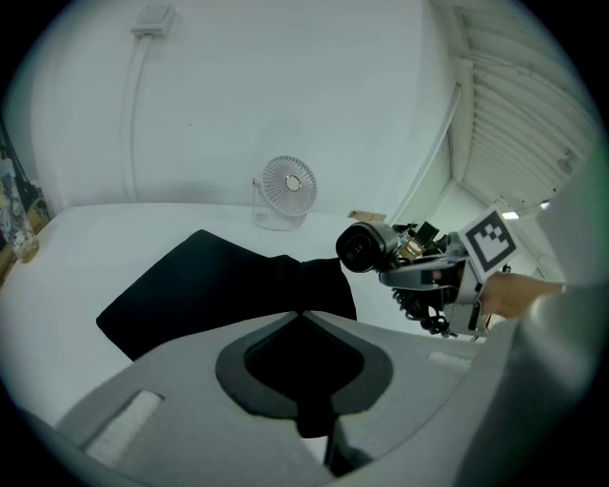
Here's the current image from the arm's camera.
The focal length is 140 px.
> which of the point at (x=206, y=126) and the point at (x=337, y=118) does the camera see from farther away
Answer in a sentence.
Of the point at (x=206, y=126) and the point at (x=337, y=118), the more distant from the viewpoint is the point at (x=337, y=118).
> Compute the depth of the point at (x=289, y=196) in camera coordinates. Answer in a sentence.
The point at (x=289, y=196) lies at roughly 31.5 centimetres from the camera.
> What's the distance to the point at (x=363, y=180) from the camera position? Answer in a sentence.
In camera coordinates, the point at (x=363, y=180) has a depth of 78.9 centimetres.
> Estimate the camera's range to the point at (x=267, y=123). Answer in a sentence.
The camera is separated from the point at (x=267, y=123) by 36.8 centimetres.
